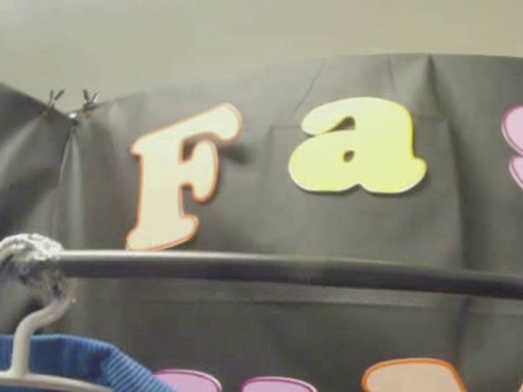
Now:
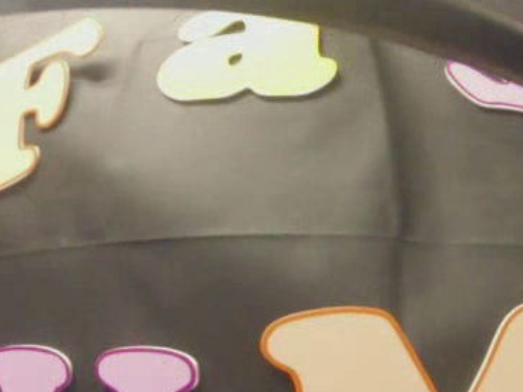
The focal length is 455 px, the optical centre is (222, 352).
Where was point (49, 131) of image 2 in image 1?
[204, 204]
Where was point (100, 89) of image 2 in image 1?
[243, 171]
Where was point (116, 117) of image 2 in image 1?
[258, 197]
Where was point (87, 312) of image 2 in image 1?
[236, 350]
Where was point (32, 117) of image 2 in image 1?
[189, 190]
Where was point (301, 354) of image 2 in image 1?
[389, 389]
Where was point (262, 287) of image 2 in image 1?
[365, 341]
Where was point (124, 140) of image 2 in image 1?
[265, 218]
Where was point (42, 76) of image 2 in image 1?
[193, 153]
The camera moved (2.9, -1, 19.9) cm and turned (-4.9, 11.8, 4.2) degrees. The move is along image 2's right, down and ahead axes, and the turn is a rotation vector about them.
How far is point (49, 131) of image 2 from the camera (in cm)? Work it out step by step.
Match in image 1: (204, 204)
Lens distortion: too large to triangulate
Depth: about 56.5 cm
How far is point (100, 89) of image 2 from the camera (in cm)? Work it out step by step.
Match in image 1: (243, 171)
Lens distortion: too large to triangulate
Depth: about 55.9 cm
